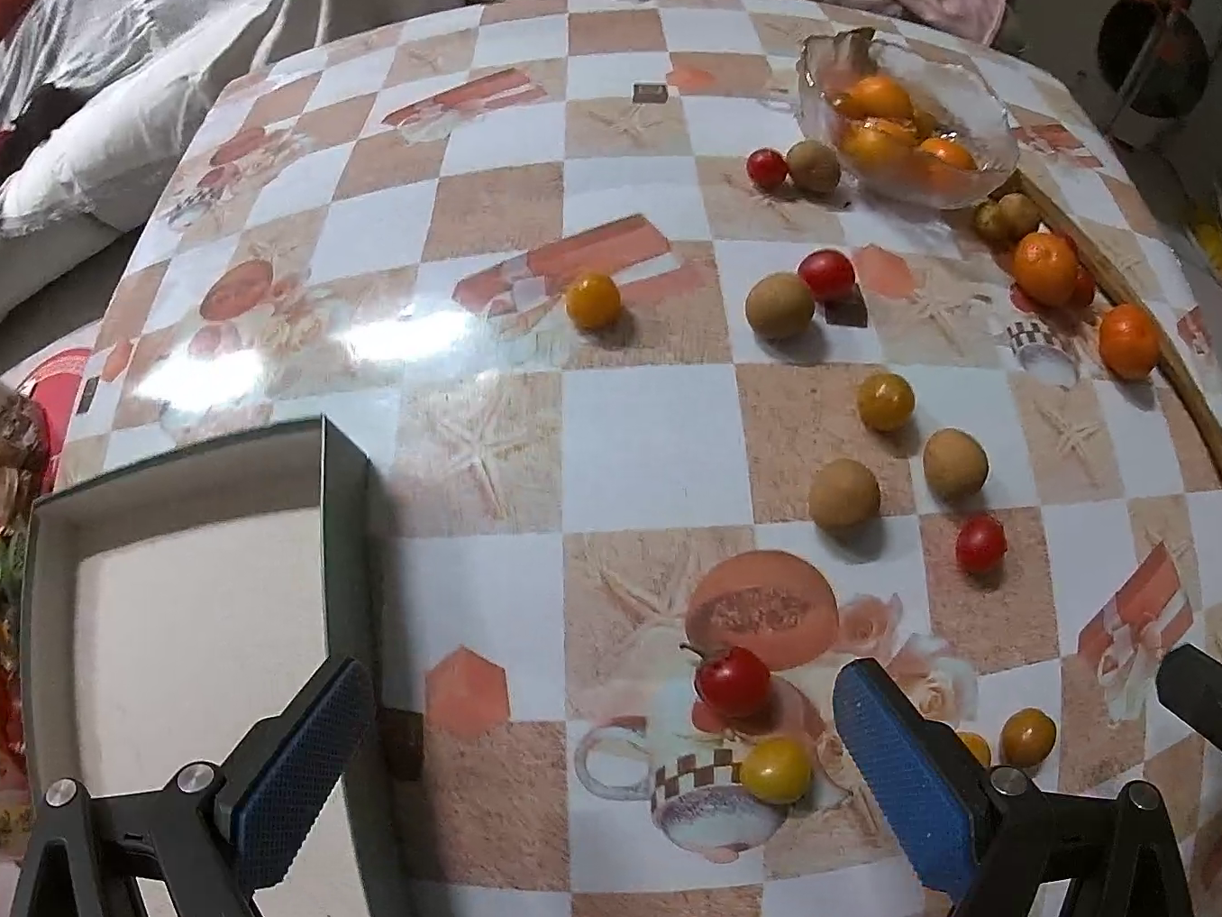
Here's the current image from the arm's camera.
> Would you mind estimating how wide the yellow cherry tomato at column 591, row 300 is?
About 0.021 m.
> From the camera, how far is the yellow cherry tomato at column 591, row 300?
About 0.201 m.
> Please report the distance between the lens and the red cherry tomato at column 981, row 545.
About 0.164 m.
